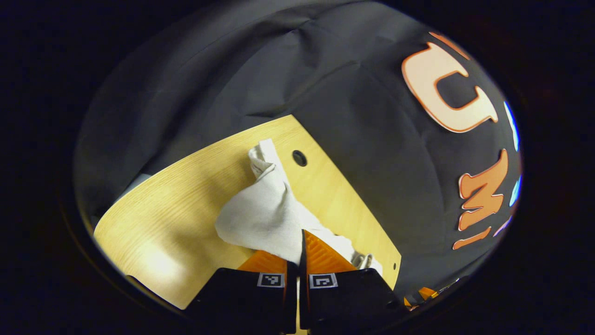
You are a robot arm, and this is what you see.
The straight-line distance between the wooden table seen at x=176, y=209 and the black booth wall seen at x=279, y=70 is 41 cm.
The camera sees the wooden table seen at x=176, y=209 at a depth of 15 cm.
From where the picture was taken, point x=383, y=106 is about 33 cm away.
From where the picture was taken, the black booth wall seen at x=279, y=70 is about 31 cm away.
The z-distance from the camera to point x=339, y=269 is 7 cm.
